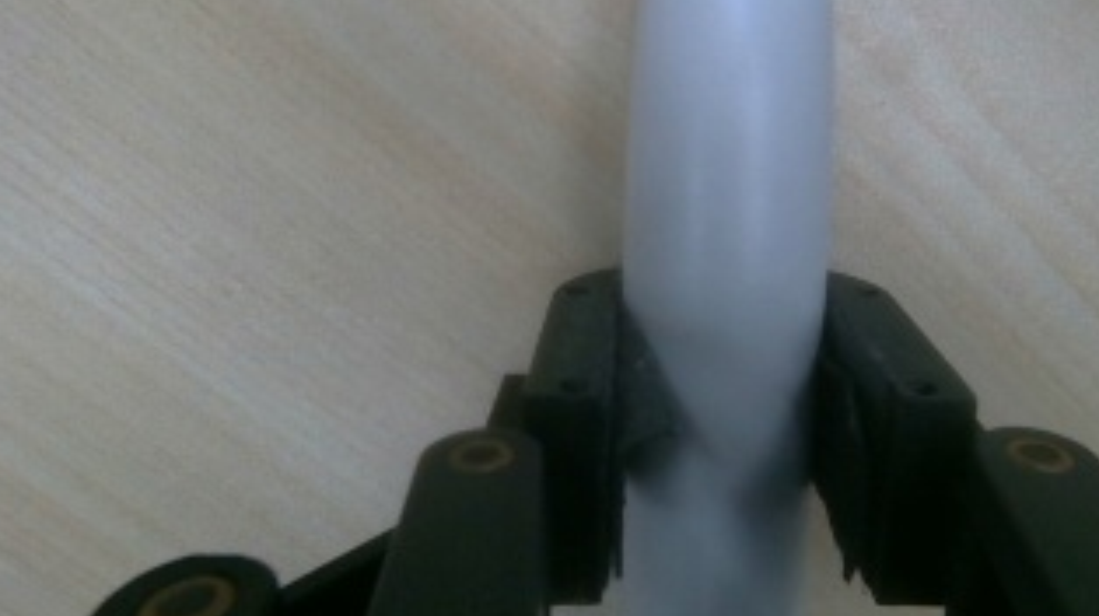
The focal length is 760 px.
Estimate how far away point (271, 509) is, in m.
0.12
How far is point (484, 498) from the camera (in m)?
0.06
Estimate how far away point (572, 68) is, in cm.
10.3
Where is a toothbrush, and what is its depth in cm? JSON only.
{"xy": [733, 85], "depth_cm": 7.7}
